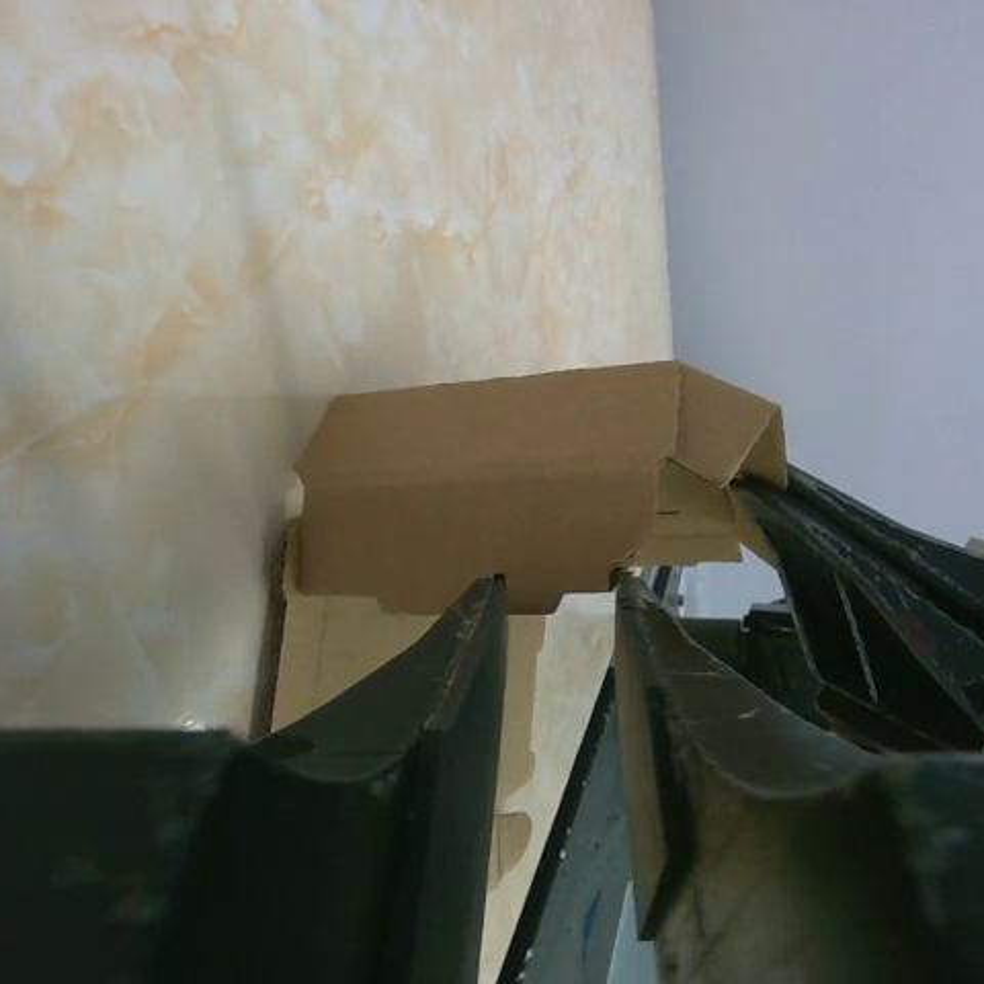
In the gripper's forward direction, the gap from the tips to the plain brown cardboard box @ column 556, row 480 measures 2.0 cm.
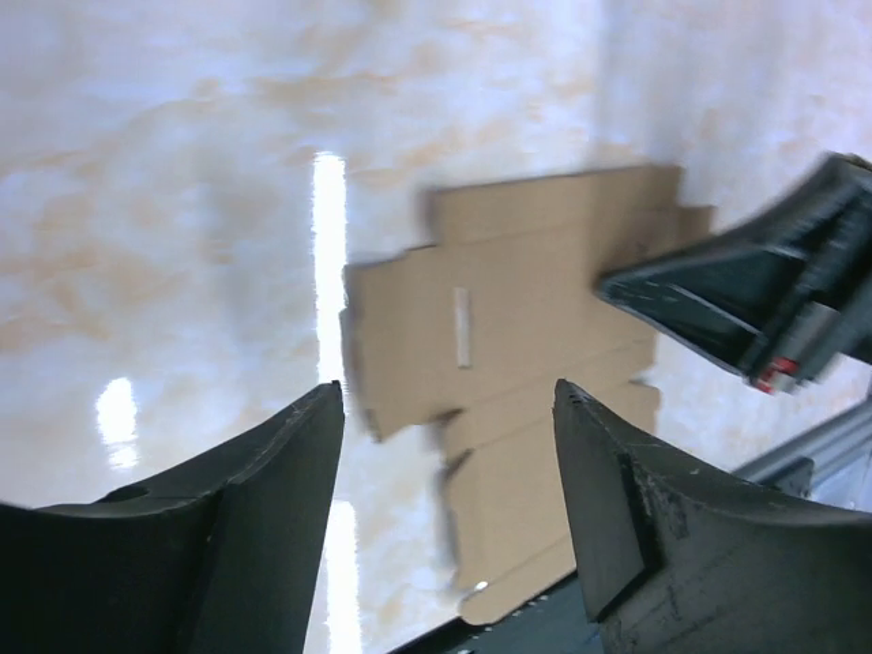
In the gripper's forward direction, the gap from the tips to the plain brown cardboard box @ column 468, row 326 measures 8.0 cm.
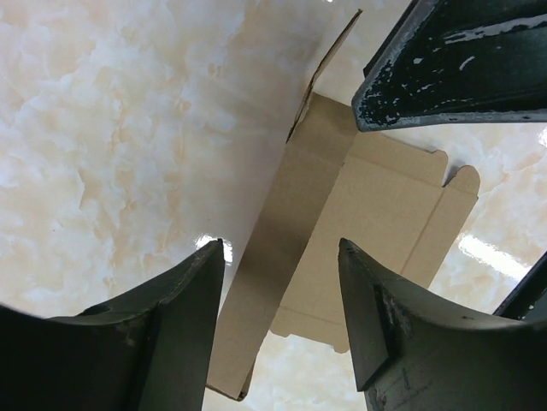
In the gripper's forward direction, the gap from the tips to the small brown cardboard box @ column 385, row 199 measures 6.9 cm.
